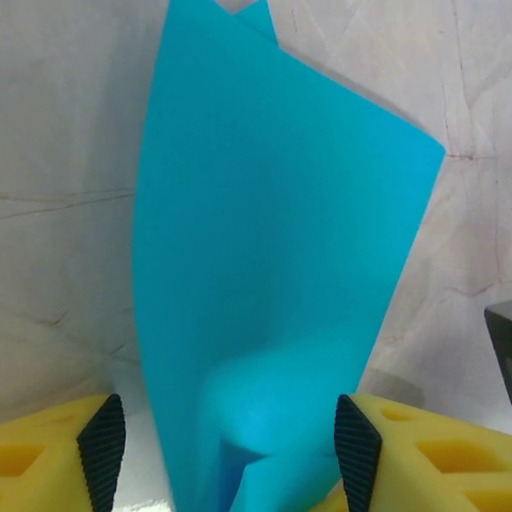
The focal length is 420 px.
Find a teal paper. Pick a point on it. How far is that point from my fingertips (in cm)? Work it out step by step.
Where the fingertips would meet: at (228, 415), depth: about 9.3 cm
Teal paper: at (285, 189), depth: about 9.8 cm
Ahead = object depth - fingertip depth = 9.8 - 9.3 = 0.5 cm
Right of the fingertips: about 1.3 cm
Down from the fingertips: about -5.1 cm
Straight-line distance = sqrt(ahead^2 + right^2 + down^2) = sqrt(0.5^2 + 1.3^2 + (-5.1)^2) = 5.3 cm
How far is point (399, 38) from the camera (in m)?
0.106
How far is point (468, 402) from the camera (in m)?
0.176
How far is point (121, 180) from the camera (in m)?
0.083
